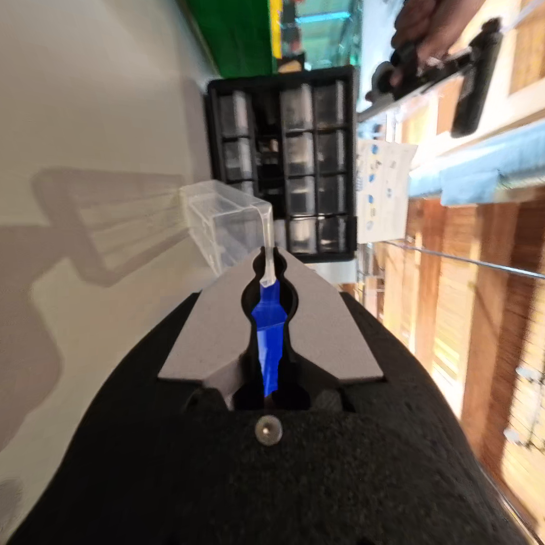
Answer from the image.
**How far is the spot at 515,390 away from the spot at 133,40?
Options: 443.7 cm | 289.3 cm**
443.7 cm

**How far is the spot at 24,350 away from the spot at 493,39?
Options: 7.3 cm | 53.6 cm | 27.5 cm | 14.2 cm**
53.6 cm

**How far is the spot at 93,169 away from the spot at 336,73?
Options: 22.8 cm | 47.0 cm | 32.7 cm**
32.7 cm

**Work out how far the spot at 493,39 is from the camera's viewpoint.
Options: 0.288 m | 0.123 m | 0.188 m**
0.288 m

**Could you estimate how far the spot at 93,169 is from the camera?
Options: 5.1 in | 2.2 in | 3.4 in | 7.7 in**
5.1 in

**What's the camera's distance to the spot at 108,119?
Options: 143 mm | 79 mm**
143 mm

